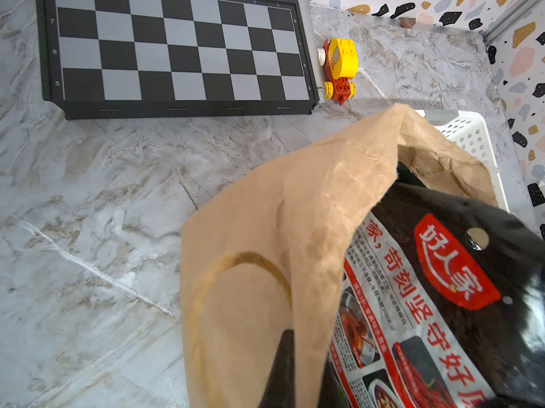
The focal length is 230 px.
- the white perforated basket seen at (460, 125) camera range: 44.5 cm
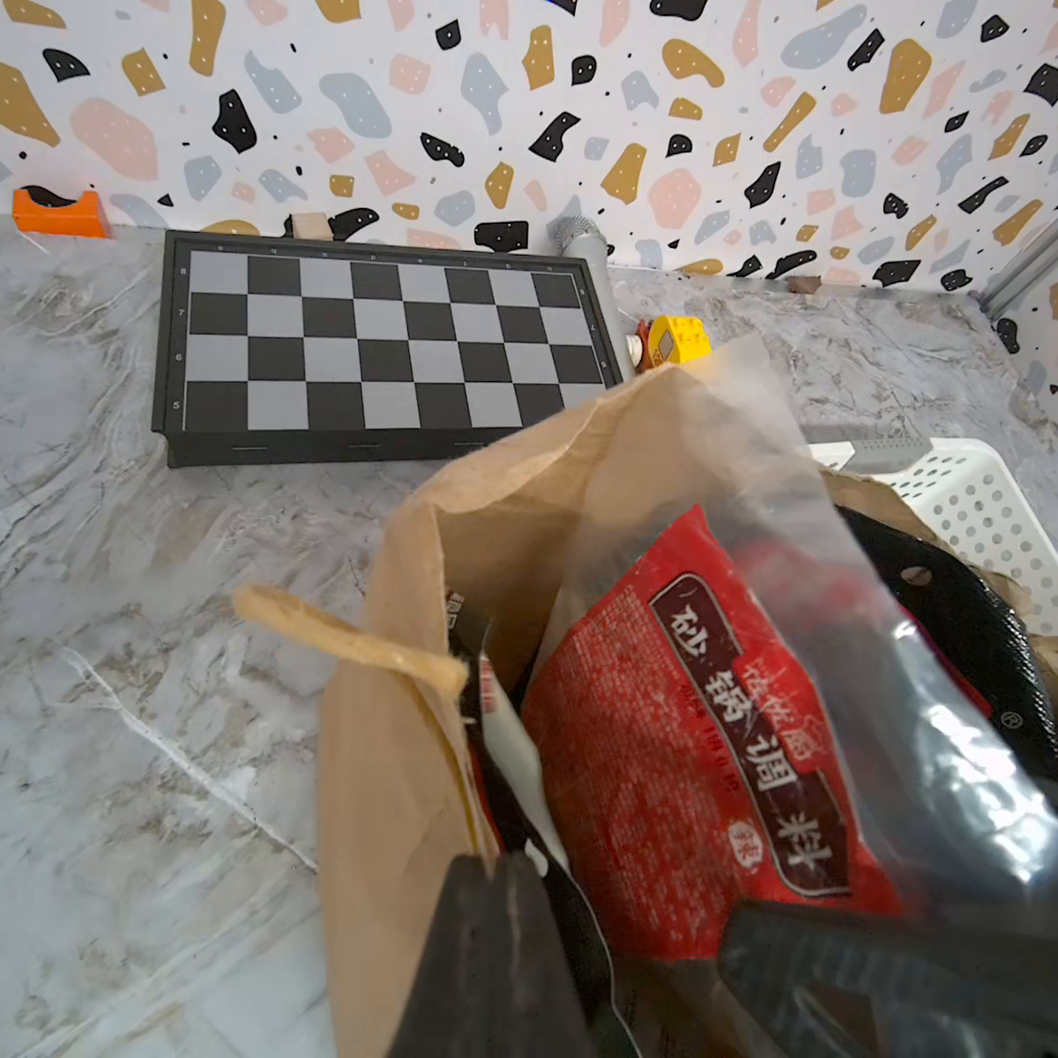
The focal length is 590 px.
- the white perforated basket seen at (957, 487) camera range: 51.9 cm
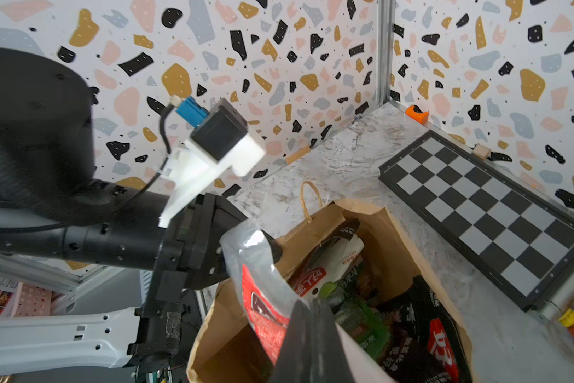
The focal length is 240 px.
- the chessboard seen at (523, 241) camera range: 42.5 cm
